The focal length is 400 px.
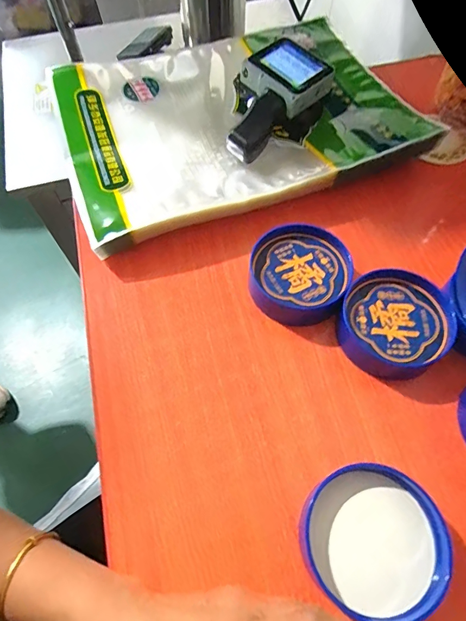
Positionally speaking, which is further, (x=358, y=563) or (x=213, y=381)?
(x=213, y=381)

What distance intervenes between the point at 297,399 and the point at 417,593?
14.9 cm

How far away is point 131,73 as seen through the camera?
1.722 ft

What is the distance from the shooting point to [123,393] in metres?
0.342

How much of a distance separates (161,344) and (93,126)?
11.18 inches

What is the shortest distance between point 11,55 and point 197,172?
2.258ft

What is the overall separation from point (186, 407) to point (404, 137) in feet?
1.172

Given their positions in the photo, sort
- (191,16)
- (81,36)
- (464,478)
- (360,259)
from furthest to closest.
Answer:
(81,36) → (191,16) → (360,259) → (464,478)

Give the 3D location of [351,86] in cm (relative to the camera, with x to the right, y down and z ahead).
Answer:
(15.0, -28.3, 51.0)

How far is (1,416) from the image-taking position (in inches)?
43.43

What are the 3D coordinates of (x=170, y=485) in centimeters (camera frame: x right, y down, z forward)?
(-4.8, 13.4, 31.1)

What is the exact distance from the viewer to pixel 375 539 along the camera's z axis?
11.08 inches

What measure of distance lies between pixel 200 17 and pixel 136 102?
1.155ft

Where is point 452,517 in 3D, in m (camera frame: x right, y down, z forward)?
(0.164, 0.154, 0.302)

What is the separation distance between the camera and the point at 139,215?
38.4 centimetres

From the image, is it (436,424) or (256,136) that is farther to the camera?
(256,136)

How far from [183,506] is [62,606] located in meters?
0.096

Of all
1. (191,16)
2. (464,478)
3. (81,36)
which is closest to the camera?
(464,478)

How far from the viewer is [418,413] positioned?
1.115 ft

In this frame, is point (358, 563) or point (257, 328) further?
point (257, 328)

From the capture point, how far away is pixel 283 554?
0.290 m

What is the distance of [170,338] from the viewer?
372mm

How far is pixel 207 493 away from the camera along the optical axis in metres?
0.310
